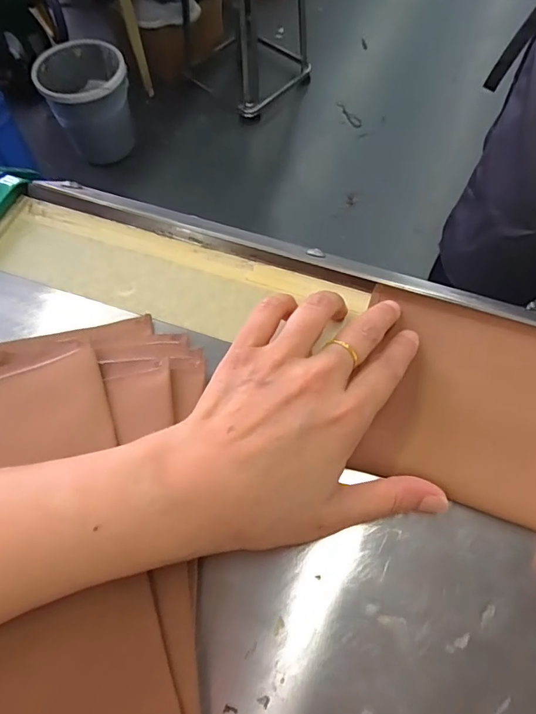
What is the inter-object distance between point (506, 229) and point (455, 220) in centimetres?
11.9

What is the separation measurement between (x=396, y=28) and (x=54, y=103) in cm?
153.7

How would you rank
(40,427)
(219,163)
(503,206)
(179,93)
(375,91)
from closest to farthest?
1. (40,427)
2. (503,206)
3. (219,163)
4. (179,93)
5. (375,91)

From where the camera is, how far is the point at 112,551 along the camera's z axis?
18.0 cm

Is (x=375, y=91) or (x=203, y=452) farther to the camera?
(x=375, y=91)

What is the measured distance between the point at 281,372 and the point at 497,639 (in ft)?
0.50

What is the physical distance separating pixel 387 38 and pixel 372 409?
242.3 centimetres

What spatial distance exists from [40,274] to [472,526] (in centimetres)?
29.1

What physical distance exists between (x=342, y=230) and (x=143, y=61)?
982mm

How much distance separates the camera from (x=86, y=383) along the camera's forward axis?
24.8cm

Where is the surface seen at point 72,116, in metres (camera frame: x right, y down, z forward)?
(-0.607, -0.745, 1.432)

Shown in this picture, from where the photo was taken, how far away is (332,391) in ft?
0.68

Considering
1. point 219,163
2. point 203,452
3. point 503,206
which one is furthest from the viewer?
point 219,163

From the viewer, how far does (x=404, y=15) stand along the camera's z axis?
2.02m

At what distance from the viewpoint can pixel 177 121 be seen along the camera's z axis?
5.764 ft

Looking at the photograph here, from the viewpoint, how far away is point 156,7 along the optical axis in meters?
1.63

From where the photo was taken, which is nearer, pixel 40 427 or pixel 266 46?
pixel 40 427

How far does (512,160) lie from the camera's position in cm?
60.7

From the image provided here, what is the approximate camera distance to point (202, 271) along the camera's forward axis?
0.29m

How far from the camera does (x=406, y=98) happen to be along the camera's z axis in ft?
7.21

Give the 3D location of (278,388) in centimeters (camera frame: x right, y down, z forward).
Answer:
(0.5, 1.4, 20.5)

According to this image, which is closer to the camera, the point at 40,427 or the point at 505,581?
the point at 505,581

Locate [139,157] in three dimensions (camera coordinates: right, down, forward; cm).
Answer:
(-45.6, -70.7, 163.5)
